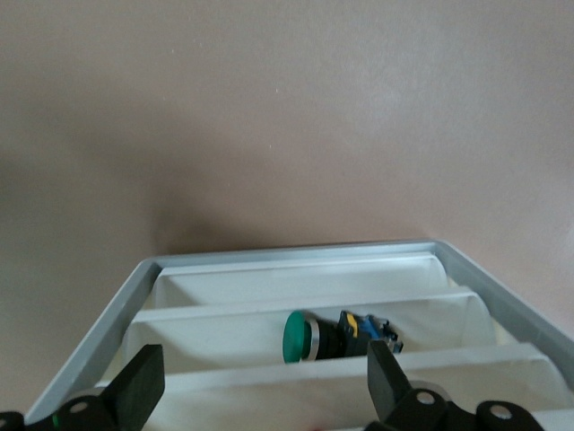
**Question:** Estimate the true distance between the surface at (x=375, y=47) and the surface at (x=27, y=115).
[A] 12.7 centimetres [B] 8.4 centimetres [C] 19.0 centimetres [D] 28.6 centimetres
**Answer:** [D]

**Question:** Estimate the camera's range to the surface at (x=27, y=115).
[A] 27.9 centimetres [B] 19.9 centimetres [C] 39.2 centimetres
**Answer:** [A]

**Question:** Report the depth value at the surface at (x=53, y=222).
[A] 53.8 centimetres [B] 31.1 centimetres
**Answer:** [B]

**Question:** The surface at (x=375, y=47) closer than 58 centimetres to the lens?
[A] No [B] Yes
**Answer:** [B]

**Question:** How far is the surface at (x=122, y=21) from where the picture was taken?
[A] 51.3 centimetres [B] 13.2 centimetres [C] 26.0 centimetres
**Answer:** [C]

